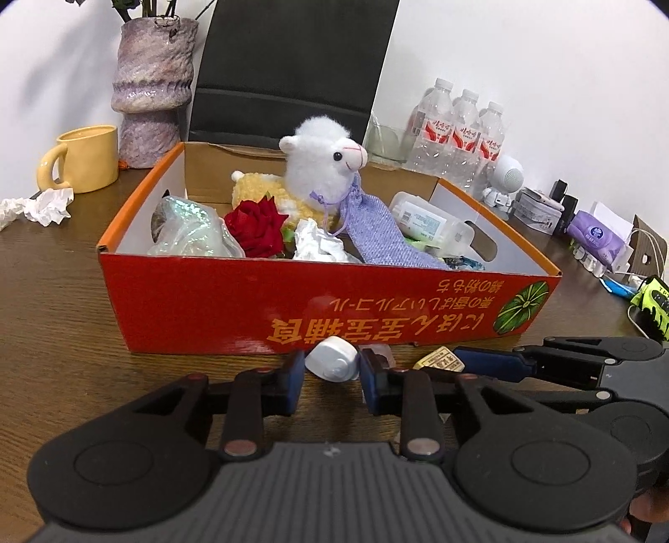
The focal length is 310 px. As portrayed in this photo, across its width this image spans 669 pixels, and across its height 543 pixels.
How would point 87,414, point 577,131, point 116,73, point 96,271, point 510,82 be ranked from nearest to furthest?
point 87,414 → point 96,271 → point 116,73 → point 510,82 → point 577,131

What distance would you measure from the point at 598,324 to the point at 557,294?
0.277ft

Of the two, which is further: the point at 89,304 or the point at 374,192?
the point at 374,192

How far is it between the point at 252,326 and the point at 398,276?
82mm

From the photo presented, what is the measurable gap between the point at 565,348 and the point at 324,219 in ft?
0.67

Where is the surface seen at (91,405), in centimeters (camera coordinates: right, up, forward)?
(-13.0, -6.7, 12.0)

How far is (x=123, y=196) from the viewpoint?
314mm

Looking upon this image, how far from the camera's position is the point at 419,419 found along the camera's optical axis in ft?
0.23

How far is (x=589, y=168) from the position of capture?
612 mm

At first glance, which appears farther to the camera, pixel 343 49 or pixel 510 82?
pixel 510 82

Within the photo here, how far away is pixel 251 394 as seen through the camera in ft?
0.28

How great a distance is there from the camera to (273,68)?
13.82 inches

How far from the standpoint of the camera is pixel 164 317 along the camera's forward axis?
0.14m

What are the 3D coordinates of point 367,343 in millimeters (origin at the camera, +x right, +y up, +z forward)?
(22, -40, 195)

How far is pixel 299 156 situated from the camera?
0.741 ft

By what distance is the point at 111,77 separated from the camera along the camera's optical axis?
370 millimetres

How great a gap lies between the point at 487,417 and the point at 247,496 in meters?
0.06

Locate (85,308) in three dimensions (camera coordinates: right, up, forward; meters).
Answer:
(-0.176, -0.020, 0.170)

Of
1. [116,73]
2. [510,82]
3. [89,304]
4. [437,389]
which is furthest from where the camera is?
[510,82]

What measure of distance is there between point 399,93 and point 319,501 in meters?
0.60

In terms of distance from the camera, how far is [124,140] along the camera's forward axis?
37.0cm

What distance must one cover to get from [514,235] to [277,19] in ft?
1.33
